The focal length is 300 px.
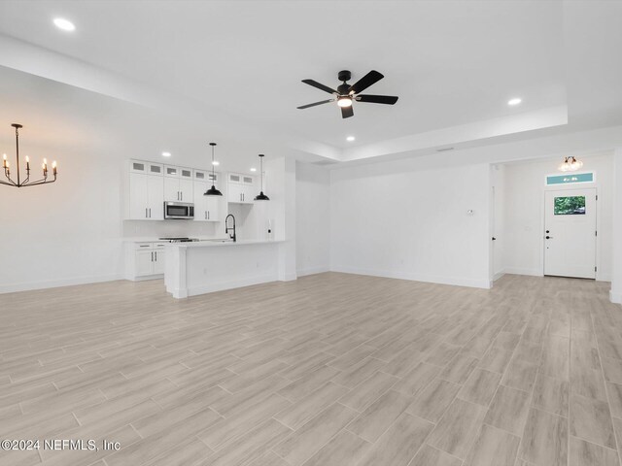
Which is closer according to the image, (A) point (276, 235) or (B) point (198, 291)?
(B) point (198, 291)

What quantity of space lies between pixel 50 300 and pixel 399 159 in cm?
771

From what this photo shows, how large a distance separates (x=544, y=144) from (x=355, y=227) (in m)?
4.42

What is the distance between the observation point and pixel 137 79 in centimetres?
381

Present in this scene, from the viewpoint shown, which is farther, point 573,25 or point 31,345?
point 31,345

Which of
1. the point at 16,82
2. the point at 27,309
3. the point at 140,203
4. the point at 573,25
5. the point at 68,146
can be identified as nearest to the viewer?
the point at 573,25

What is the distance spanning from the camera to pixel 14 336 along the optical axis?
11.5 ft

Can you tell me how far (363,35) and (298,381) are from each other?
3.32 meters

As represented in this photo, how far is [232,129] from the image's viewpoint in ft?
16.5

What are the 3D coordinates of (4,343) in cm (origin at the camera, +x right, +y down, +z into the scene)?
(-339, 122, 330)

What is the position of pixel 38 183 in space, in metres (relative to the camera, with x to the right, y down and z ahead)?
(-5.19, -0.95, 5.69)

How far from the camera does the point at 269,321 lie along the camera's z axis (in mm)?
4023

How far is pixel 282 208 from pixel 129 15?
15.5ft

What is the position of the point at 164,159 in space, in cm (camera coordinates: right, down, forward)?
(-358, -179, 730)

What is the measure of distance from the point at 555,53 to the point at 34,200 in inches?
357

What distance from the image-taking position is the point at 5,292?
19.2 ft

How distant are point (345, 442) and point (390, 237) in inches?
245

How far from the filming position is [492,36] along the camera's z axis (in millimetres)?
3006

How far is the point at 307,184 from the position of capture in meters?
8.09

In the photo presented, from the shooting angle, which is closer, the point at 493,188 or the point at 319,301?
the point at 319,301

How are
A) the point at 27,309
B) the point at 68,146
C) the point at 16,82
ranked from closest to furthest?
1. the point at 16,82
2. the point at 27,309
3. the point at 68,146

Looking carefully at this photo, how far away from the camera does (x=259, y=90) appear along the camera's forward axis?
13.7 ft

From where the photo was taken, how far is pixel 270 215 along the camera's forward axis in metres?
7.75
